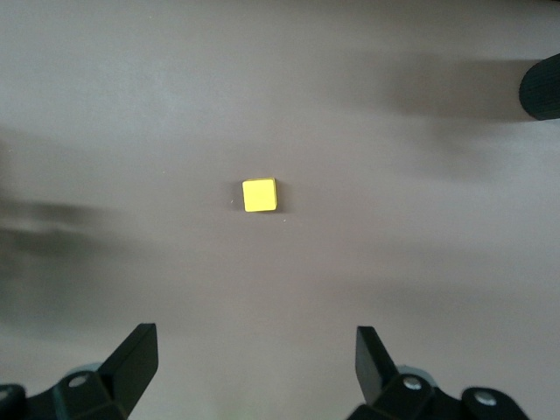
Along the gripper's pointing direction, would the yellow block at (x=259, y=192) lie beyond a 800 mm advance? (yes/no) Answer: No.
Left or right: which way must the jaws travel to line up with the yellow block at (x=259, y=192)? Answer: Looks like left.
